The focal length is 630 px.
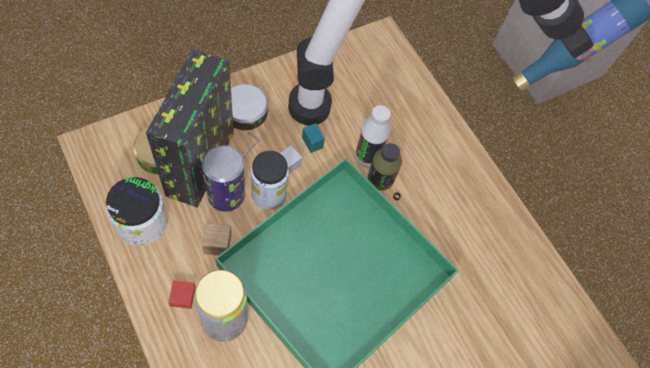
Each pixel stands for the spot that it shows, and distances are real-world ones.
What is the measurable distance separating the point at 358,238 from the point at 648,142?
1670mm

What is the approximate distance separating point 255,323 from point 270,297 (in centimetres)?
4.8

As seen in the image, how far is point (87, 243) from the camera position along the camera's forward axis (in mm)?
1923

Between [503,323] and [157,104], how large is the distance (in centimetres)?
72.7

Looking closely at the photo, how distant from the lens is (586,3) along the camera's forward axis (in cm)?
192.4

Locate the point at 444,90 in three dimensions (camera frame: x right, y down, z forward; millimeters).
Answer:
(442, -346, 2312)

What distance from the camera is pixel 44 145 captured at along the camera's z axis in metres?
2.057

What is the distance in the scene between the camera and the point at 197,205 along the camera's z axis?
3.510 ft

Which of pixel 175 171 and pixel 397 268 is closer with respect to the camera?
pixel 175 171

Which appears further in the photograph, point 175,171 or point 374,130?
point 374,130

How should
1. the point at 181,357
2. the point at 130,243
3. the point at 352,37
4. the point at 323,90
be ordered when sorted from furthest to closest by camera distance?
the point at 352,37 > the point at 323,90 > the point at 130,243 > the point at 181,357

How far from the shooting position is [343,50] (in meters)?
1.262

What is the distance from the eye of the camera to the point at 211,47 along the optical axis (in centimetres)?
229.8

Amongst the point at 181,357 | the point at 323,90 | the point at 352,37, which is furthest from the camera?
the point at 352,37

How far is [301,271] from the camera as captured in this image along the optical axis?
104.4 cm

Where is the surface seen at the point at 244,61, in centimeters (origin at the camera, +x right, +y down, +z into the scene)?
(-29.4, -44.5, 228.3)

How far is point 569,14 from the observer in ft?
3.009

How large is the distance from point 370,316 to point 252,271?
0.207 metres

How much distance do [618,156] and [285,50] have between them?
4.149 feet

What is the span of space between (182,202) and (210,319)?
276 millimetres

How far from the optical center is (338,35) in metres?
0.971

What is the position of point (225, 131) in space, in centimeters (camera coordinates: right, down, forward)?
(-17.2, -9.1, 108.8)
